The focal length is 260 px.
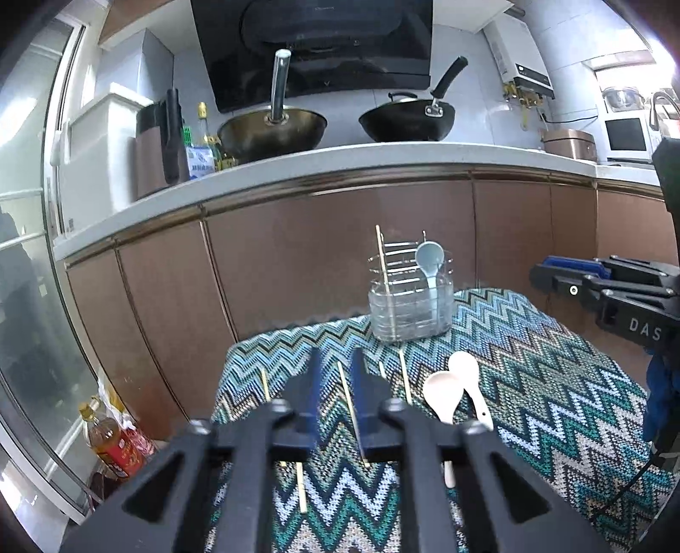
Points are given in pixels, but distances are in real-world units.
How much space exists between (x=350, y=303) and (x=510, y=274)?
42.4 cm

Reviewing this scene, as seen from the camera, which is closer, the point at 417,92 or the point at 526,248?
the point at 526,248

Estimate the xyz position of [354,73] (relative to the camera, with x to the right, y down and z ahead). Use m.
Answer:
(0.069, -0.842, 0.781)

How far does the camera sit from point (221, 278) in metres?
0.50

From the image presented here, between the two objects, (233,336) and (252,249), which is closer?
(252,249)

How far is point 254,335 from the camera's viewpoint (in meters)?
0.55

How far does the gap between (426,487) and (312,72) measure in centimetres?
113.2

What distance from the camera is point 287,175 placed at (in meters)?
0.44

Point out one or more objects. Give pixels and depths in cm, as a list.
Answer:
- pale blue spoon (430,264): 42.0 cm
- zigzag cloth (531,362): 29.2 cm

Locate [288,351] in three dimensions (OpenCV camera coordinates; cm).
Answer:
(-8.7, 11.6, 45.4)

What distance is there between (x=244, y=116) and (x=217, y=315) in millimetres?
494

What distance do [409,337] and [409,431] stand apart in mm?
367

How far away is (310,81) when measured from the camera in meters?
0.79

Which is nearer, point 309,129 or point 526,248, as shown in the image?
point 526,248

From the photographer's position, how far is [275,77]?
0.39 metres

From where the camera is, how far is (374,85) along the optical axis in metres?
0.83

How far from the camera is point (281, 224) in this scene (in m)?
0.48

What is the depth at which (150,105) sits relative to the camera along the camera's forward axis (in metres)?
0.39
